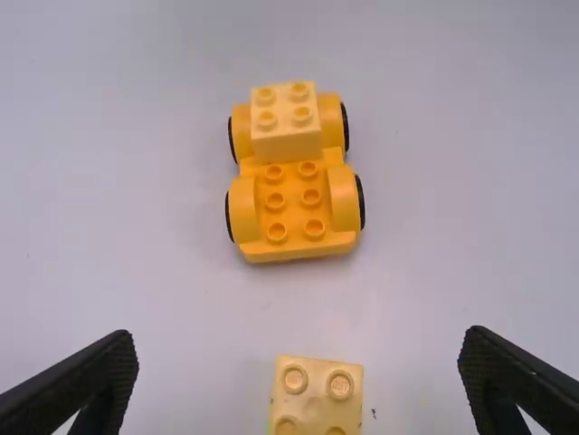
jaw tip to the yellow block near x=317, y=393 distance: 3.3 cm
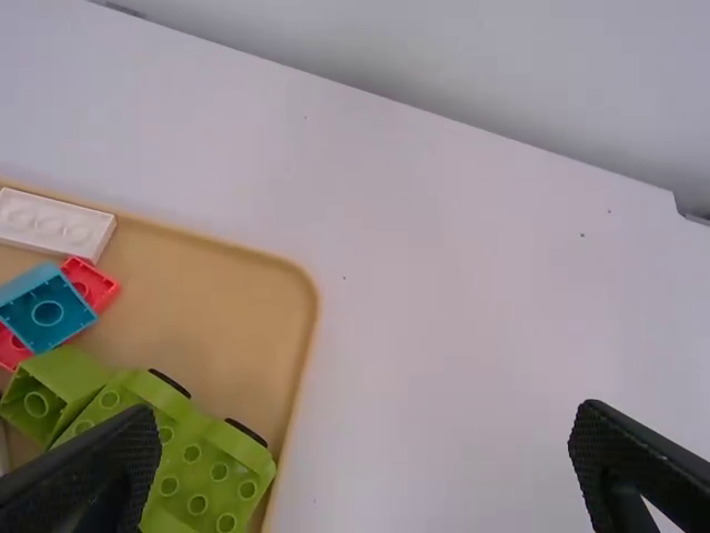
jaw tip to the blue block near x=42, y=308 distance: 19.8 cm
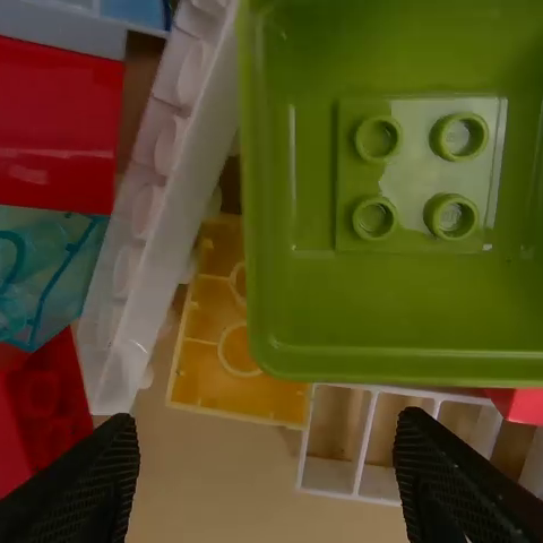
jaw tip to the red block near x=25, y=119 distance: 8.3 cm
